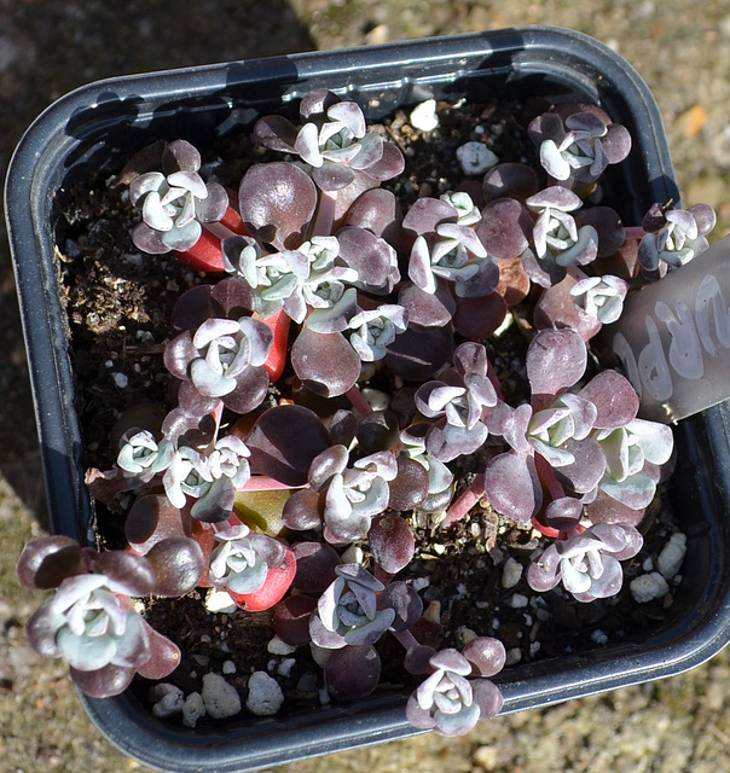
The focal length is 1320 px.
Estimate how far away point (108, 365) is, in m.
0.17
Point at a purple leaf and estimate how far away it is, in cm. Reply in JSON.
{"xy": [277, 203], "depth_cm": 15.6}
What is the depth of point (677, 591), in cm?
17.0
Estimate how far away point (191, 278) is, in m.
0.17
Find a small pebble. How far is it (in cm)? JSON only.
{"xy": [264, 695], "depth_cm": 16.1}
